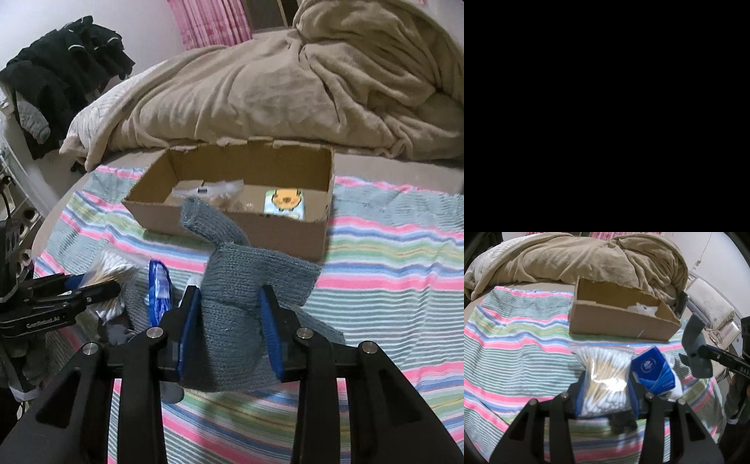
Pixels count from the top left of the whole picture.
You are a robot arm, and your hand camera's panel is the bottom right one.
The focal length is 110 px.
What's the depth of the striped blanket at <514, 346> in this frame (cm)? around 14.4 cm
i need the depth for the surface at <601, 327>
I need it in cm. around 19.4 cm
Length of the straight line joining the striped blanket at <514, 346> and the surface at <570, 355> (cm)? around 11.0 cm
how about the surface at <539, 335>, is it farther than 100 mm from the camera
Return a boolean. true
